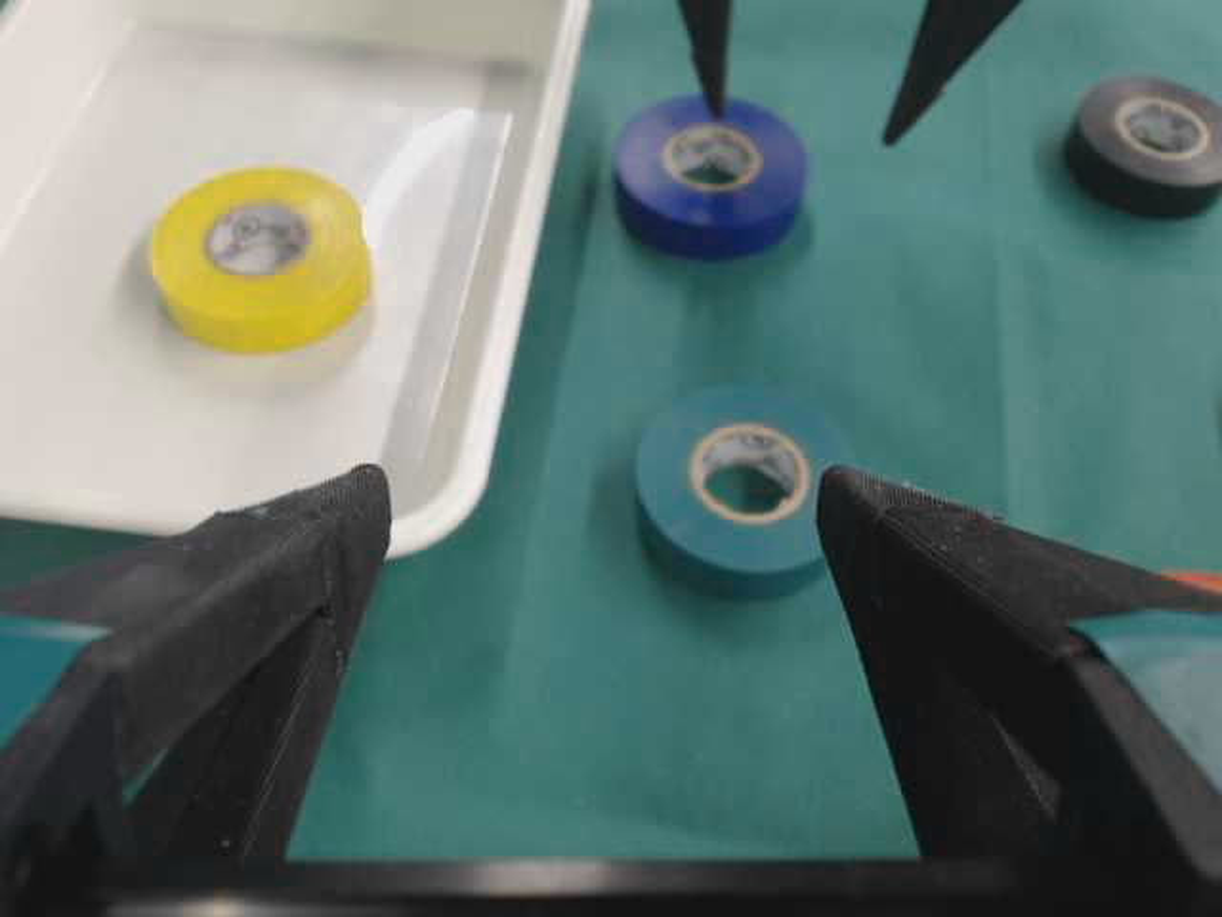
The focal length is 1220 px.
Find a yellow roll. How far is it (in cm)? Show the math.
Pixel: (260, 268)
Opposite edges: (160, 283), (361, 238)
Span in pixels = sqrt((361 - 160)^2 + (283 - 238)^2) = 206 px
Physical span: about 7.0 cm
Depth = focal length * physical span / span in pixels = 1220 * 7.0 / 206 = 41.5 cm
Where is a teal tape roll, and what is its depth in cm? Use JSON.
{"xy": [732, 553], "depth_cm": 36.4}
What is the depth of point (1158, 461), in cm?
41.2
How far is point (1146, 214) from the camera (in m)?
0.483
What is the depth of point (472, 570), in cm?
37.8
